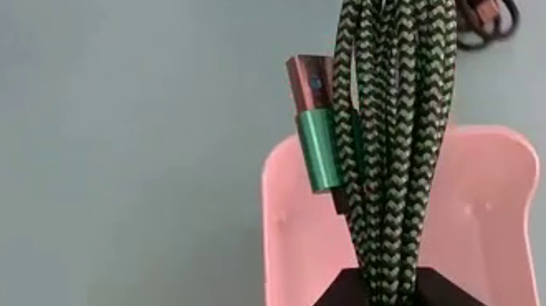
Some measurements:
camera-to-spot at pixel (x=201, y=197) distance (cm): 32.5
camera-to-spot at pixel (x=110, y=32) distance (cm): 36.2
camera-to-spot at pixel (x=144, y=217) distance (cm): 32.3
camera-to-spot at pixel (x=396, y=204) distance (cm): 9.2
camera-to-spot at pixel (x=412, y=103) distance (cm): 9.6
camera-to-spot at pixel (x=348, y=291) distance (cm): 8.9
estimated depth of the spot at pixel (x=83, y=100) (cm): 34.8
